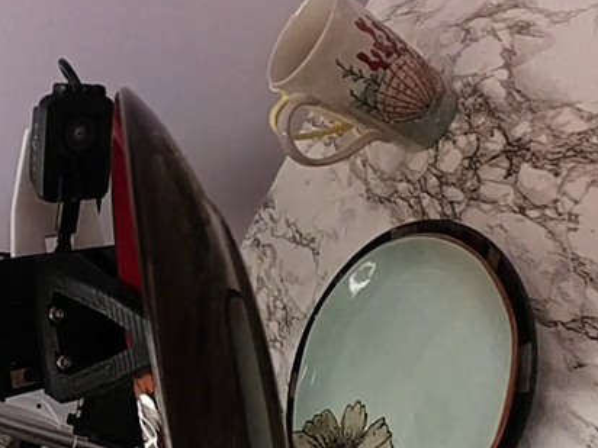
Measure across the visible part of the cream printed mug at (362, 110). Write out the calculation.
Actual size ≈ 14.9 cm
Endpoints: (276, 41), (412, 151)
Size in pixels = sqrt((412 - 276)^2 + (151 - 41)^2) = 175 px
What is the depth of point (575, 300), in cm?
23.2
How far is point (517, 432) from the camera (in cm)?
20.9
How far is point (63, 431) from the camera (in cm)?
80.0
